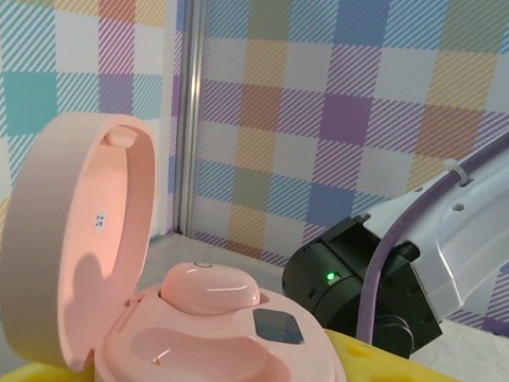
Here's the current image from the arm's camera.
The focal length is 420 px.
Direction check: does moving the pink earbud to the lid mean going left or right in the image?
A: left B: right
A
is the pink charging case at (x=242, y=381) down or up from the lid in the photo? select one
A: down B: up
A
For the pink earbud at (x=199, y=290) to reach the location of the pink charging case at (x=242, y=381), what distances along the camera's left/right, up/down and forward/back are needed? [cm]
Right by 0.7 centimeters, down by 0.9 centimeters, back by 2.1 centimeters
